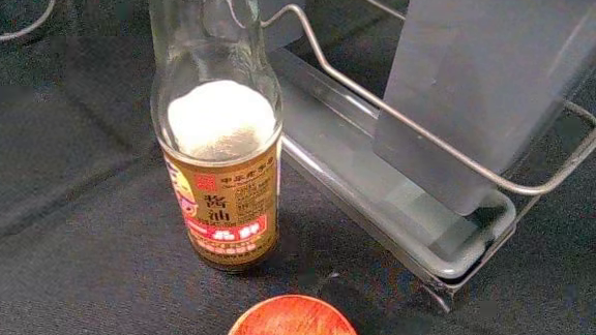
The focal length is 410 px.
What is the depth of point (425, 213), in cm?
22.9
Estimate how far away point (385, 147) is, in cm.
20.8
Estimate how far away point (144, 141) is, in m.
0.279
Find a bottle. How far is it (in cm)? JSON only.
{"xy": [215, 104], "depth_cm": 13.0}
